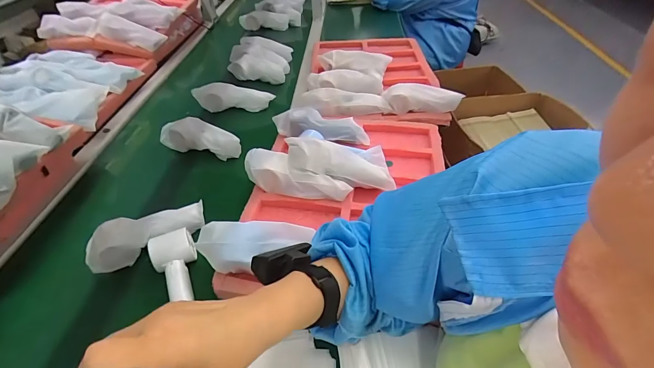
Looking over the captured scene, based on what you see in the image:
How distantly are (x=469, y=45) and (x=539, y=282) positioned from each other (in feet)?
5.005

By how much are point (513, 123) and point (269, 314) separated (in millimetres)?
1238

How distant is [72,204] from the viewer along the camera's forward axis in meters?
0.679

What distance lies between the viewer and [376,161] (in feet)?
1.885

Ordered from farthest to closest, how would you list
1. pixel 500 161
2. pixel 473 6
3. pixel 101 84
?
pixel 473 6, pixel 101 84, pixel 500 161

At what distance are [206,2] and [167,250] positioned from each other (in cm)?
113.2

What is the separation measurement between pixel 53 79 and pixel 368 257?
0.851 meters

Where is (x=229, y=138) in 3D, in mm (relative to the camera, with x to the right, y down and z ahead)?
(-198, -93, 670)

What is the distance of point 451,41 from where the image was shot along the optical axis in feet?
4.695

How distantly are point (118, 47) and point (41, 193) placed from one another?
1.916 ft

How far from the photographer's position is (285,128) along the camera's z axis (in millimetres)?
671

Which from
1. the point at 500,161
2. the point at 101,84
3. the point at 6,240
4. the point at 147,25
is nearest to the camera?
the point at 500,161

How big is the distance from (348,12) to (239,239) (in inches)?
47.80

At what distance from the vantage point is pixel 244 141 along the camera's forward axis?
0.894 meters

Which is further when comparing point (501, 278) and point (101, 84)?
point (101, 84)

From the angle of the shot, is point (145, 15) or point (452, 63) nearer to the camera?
point (145, 15)

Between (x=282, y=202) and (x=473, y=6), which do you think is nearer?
(x=282, y=202)

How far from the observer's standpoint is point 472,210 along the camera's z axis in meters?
0.227

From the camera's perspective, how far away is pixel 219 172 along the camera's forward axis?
0.707 metres

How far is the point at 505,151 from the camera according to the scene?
0.237 meters

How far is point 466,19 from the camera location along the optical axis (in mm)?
1425

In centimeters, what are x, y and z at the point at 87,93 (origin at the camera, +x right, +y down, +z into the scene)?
(-54.1, -20.4, 74.3)

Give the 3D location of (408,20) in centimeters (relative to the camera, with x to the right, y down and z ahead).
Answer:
(34.7, -69.2, 139.3)
